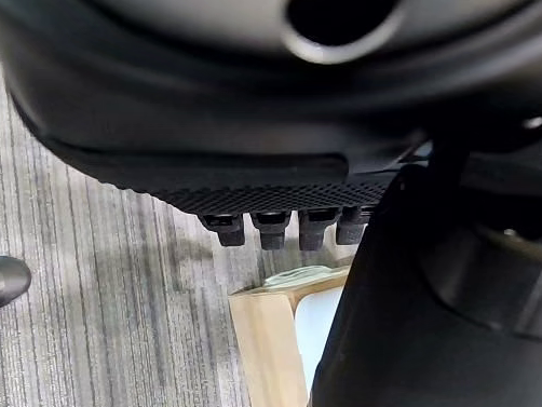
Going by depth from the camera, is the spot at <192, 208> the nearer one relative to the spot at <512, 353>?
=> no
i need the depth for the spot at <228, 376>
(Unit: cm)
=> ~53.5cm
how much farther is the spot at <85, 254> compared to the spot at <450, 316>
(Unit: cm)
=> ~40.5cm
What's the camera depth reading for the spot at <181, 328> in cm?
=> ~51.2cm
From the camera, how far is the spot at <4, 137> in cm?
=> ~44.8cm
Please give distance of the spot at <181, 328> from the spot at <192, 208>. (Unit: cm)
=> ~47.3cm
How far do you reckon the spot at <228, 376> is from the spot at <4, 137> in cm?
=> ~47.8cm
